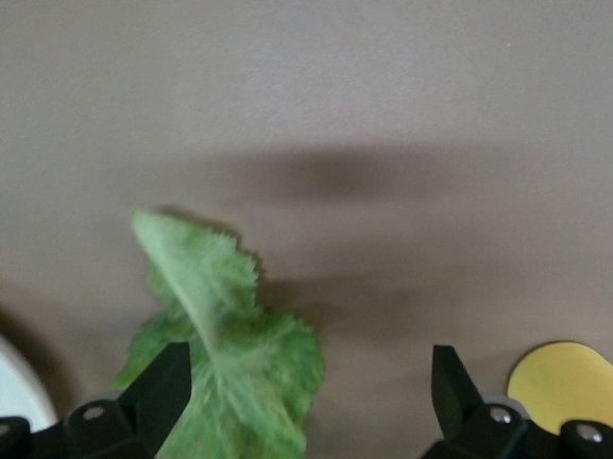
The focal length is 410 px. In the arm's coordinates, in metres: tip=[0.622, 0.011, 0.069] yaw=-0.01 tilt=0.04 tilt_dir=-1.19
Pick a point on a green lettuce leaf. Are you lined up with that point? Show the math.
Green lettuce leaf: at (256, 357)
Where the gripper would land: (320, 288)
Offset right in the image ≈ -0.037 m
Offset up in the image ≈ -0.034 m
Image right, in the arm's axes = (cos(yaw), sin(yaw)) = (cos(-0.01), sin(-0.01)) = (1.000, -0.010)
Image up, in the arm's axes = (-sin(yaw), cos(yaw)) = (0.010, 1.000)
Move = offset right · image right + offset up · image up = -0.037 · (1.000, -0.010) + (-0.034) · (0.010, 1.000) = (-0.037, -0.034) m
New position = tip + move = (0.622, 0.011) + (-0.037, -0.034) = (0.585, -0.023) m
Distance to move = √((-0.037)² + (-0.034)²) = 0.050 m
Lined up (within 0.02 m)? 0.050 ≥ 0.02, so no
